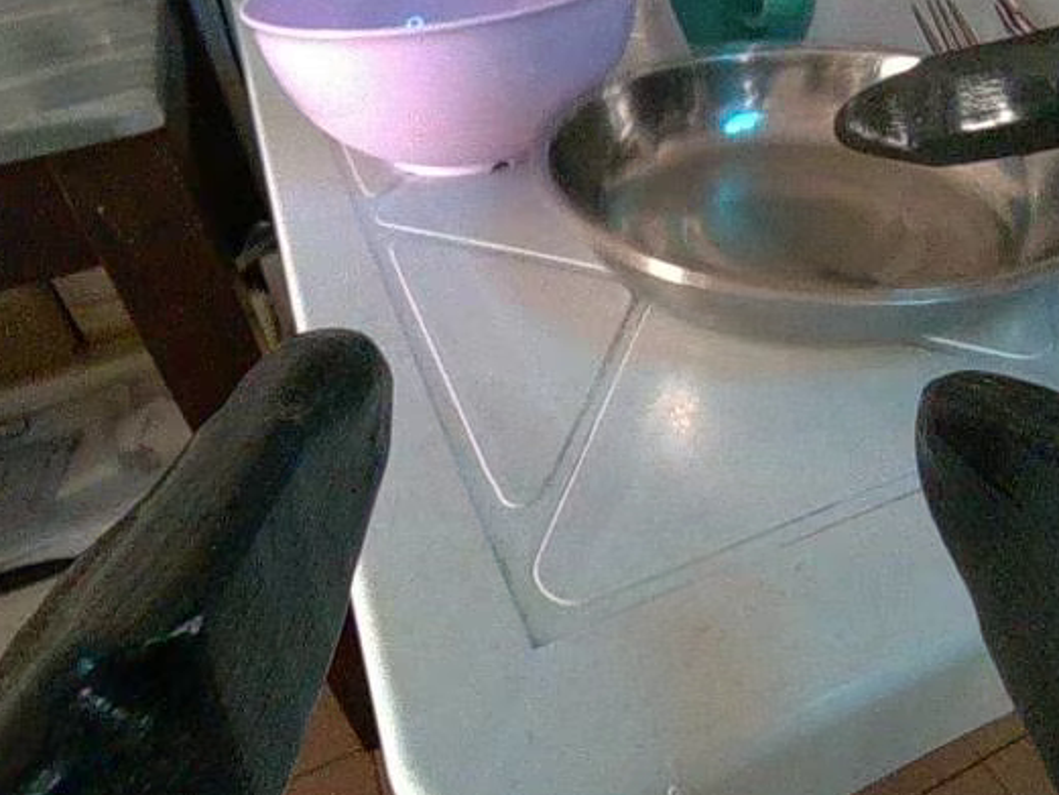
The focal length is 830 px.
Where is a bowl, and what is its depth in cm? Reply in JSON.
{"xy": [438, 53], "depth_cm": 24.1}
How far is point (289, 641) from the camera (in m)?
0.07
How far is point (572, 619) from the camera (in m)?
0.15
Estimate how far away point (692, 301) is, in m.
0.19
